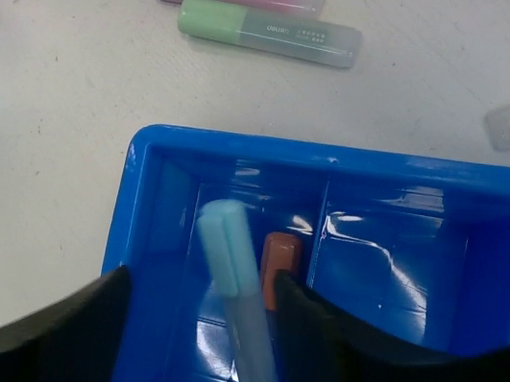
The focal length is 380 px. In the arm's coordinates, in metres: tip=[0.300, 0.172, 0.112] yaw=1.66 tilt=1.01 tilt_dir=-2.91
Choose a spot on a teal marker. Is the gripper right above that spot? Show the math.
Teal marker: pixel (241, 326)
Going straight down, the gripper lands at: (228, 277)
Gap right in the picture ≈ 0.006 m
Gap up in the picture ≈ -0.028 m
Picture right, in the arm's axes = (cos(yaw), sin(yaw)) = (cos(1.66), sin(1.66)) = (-0.089, 0.996)
Picture up, in the arm's axes = (-sin(yaw), cos(yaw)) = (-0.996, -0.089)
Move = gap right × picture right + gap up × picture up = 0.006 × (-0.089, 0.996) + (-0.028) × (-0.996, -0.089) = (0.027, 0.008) m
Goal = tip + move = (0.300, 0.172) + (0.027, 0.008) = (0.327, 0.180) m
Distance to move = √(0.027² + 0.008²) = 0.028 m
Lined up (within 0.02 m)? 0.028 ≥ 0.02, so no
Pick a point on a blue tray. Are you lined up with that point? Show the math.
Blue tray: pixel (227, 145)
Going straight down, the gripper lands at: (228, 277)
Gap right in the picture ≈ 0.008 m
Gap up in the picture ≈ 0.057 m
Picture right, in the arm's axes = (cos(yaw), sin(yaw)) = (cos(1.66), sin(1.66)) = (-0.089, 0.996)
Picture up, in the arm's axes = (-sin(yaw), cos(yaw)) = (-0.996, -0.089)
Move = gap right × picture right + gap up × picture up = 0.008 × (-0.089, 0.996) + 0.057 × (-0.996, -0.089) = (-0.057, 0.003) m
Goal = tip + move = (0.300, 0.172) + (-0.057, 0.003) = (0.243, 0.175) m
Distance to move = √((-0.057)² + 0.003²) = 0.057 m
Lined up (within 0.02 m)? 0.057 ≥ 0.02, so no
